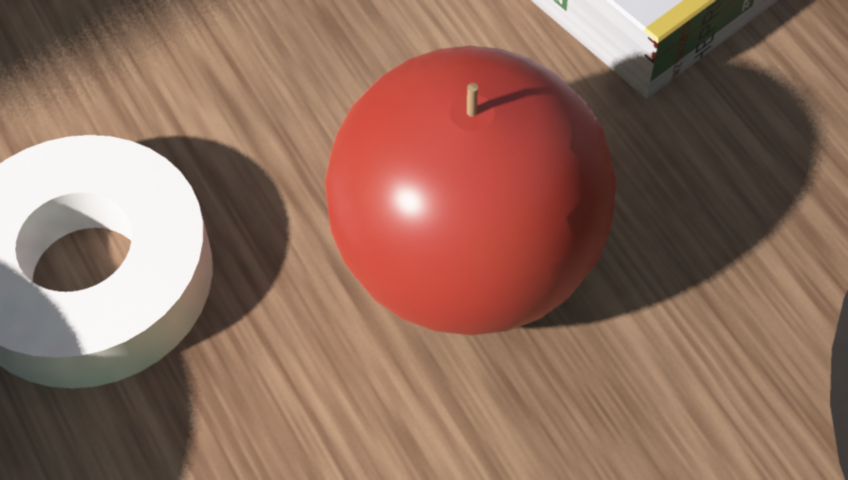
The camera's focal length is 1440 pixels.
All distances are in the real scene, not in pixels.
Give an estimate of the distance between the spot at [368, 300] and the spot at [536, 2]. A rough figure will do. 0.12 m
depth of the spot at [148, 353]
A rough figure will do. 0.39 m
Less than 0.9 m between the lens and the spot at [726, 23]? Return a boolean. True
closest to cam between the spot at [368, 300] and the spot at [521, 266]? The spot at [521, 266]
